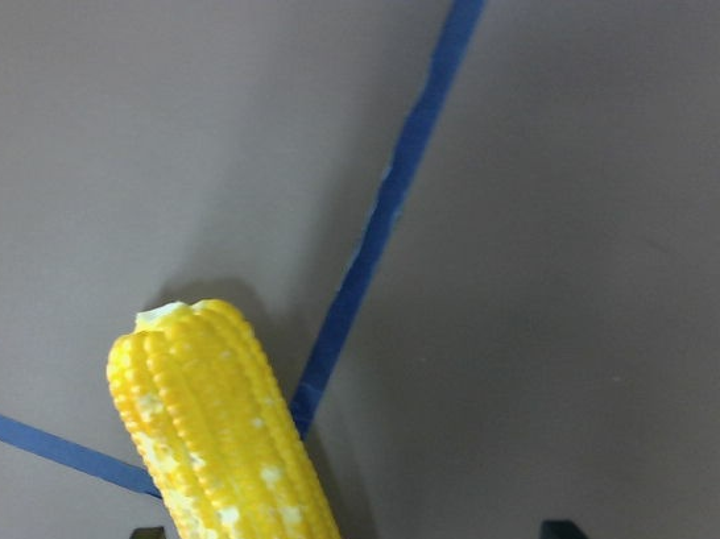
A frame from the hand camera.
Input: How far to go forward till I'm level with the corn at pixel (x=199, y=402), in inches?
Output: 0.8
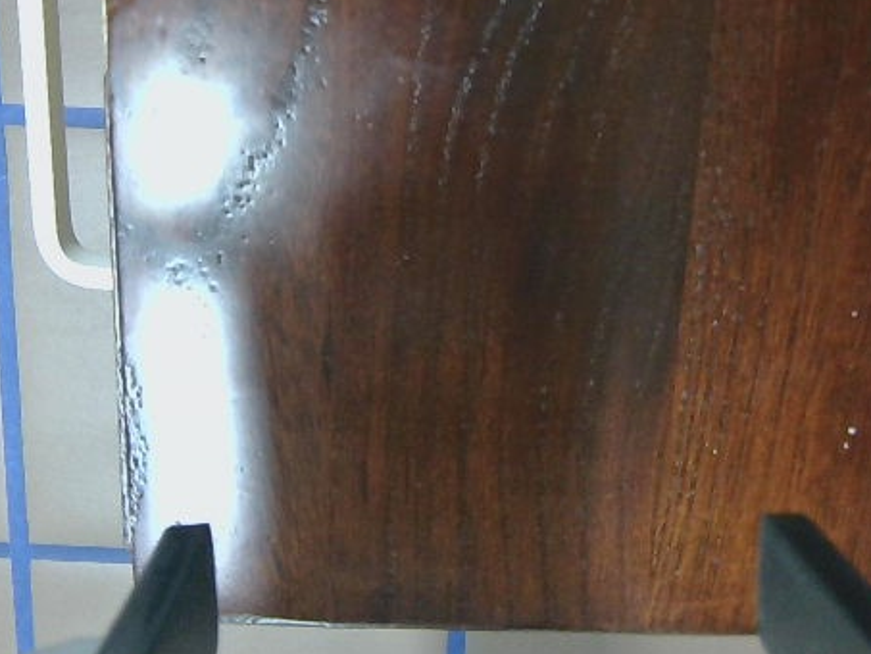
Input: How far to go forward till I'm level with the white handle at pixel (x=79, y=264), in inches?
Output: 4.7
